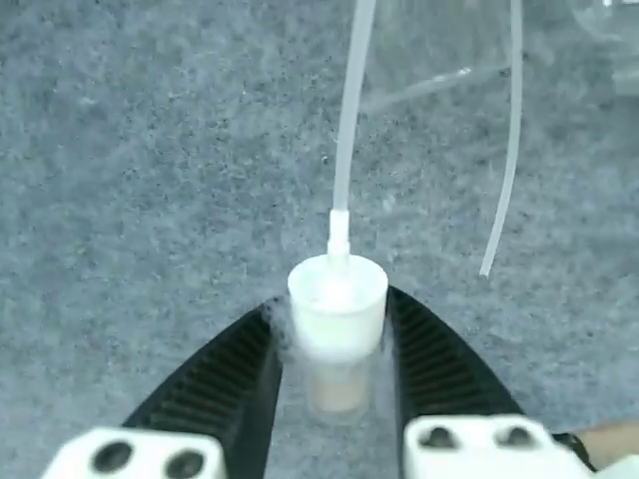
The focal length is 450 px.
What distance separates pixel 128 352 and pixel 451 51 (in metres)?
0.19

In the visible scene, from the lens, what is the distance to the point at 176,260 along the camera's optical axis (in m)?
0.20

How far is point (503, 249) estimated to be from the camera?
0.17 m

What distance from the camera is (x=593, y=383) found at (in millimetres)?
182

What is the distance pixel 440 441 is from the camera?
0.08m

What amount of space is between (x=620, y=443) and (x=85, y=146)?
0.844ft

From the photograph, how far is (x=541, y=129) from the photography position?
0.16 m

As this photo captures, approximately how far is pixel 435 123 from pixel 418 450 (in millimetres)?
121

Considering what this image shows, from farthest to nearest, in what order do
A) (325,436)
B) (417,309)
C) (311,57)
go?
(325,436) → (311,57) → (417,309)

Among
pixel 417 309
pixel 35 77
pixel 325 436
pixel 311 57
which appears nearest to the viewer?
pixel 417 309

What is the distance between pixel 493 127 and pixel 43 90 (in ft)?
0.59

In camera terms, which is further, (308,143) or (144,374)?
(144,374)

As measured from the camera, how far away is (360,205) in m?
0.18

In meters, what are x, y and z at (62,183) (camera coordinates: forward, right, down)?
(0.199, -0.112, -0.025)

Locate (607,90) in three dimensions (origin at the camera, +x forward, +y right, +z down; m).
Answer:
(0.150, 0.096, -0.050)

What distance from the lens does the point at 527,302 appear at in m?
0.18

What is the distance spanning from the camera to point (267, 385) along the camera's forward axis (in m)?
0.11

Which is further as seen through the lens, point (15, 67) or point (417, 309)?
point (15, 67)

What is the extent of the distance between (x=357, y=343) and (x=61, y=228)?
0.518 ft

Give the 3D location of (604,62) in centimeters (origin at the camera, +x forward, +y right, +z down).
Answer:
(14.8, 9.4, -5.8)

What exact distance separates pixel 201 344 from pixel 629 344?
17.9cm

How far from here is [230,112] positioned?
0.18m

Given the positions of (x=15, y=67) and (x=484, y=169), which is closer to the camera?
(x=484, y=169)
